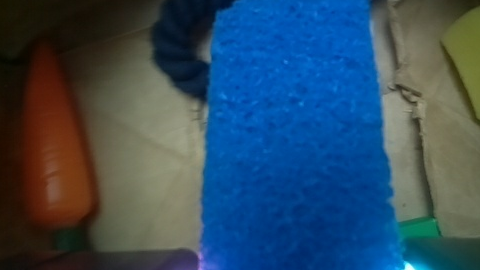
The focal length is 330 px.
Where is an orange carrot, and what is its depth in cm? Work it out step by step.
Position in the image: (52, 145)
Edges: (17, 152), (87, 142)
Size in pixels = sqrt((87 - 17)^2 + (152 - 142)^2) = 71 px
Physical size ≈ 3.2 cm
Distance = focal length * physical size / size in pixels = 330 * 3.2 / 71 = 14.9 cm
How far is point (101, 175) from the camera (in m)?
0.169
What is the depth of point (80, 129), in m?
0.167
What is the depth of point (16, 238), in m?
0.145
